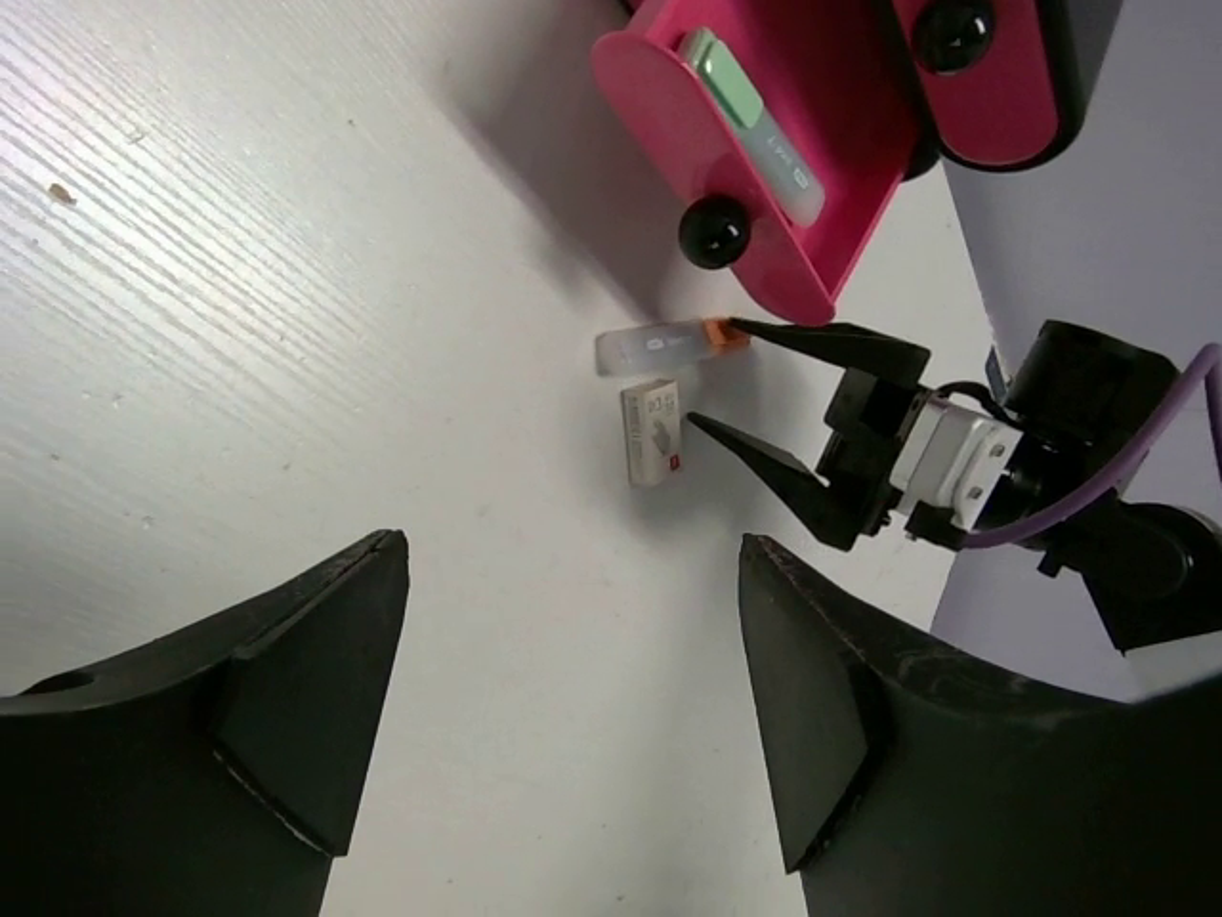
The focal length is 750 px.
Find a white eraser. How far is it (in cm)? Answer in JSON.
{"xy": [652, 405], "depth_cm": 40.5}
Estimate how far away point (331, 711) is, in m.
0.109
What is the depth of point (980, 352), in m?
0.816
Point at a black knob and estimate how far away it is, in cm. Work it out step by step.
Location: (715, 228)
Edge pixels: (714, 195), (714, 268)
Size in the image = 268 − 195 = 73 px
Physical size ≈ 2.9 cm
Distance from the camera = focal length × physical size / size in the image = 750 × 2.9 / 73 = 29.8 cm
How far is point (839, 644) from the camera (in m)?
0.089
